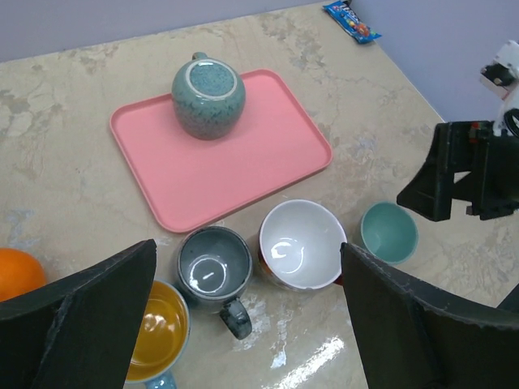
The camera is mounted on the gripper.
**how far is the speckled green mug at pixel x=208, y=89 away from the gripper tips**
About 335 mm.

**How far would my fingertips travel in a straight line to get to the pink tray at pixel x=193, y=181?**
About 328 mm.

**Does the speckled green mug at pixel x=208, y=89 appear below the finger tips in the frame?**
No.

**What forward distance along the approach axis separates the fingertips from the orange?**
About 68 mm.

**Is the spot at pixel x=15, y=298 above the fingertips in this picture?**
No.

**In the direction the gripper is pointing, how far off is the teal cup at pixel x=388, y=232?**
About 199 mm.

